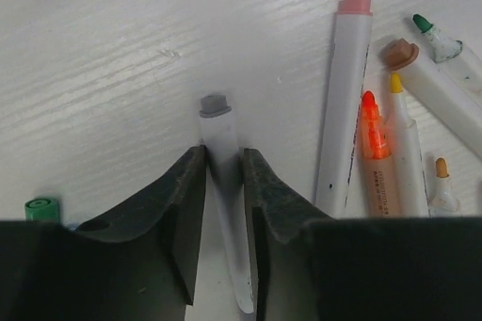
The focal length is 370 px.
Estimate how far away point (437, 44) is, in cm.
13.5
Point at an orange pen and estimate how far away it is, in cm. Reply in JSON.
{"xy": [379, 168], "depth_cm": 14.5}
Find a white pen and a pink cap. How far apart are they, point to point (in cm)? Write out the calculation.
White pen: at (402, 132), depth ≈ 14.3 cm
Pink cap: at (354, 5), depth ≈ 13.2 cm
Offset across the image ≈ 5.1 cm
Depth offset = 14.3 - 13.2 = 1.1 cm
Straight-line distance = sqrt(offset across the image^2 + depth offset^2) = sqrt(5.1^2 + 1.1^2) = 5.2 cm
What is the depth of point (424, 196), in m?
0.148
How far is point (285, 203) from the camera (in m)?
0.087
